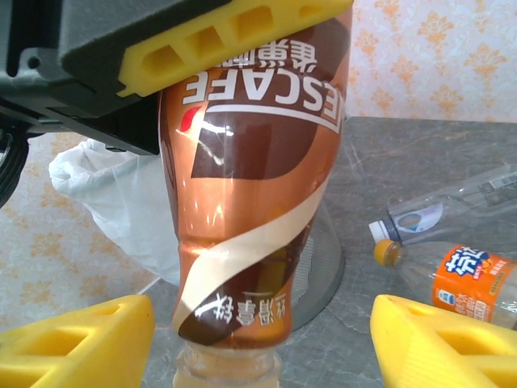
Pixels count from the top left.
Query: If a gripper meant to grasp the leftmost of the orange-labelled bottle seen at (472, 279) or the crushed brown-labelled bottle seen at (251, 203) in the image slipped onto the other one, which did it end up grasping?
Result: the orange-labelled bottle
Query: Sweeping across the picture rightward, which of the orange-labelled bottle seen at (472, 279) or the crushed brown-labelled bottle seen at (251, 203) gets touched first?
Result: the crushed brown-labelled bottle
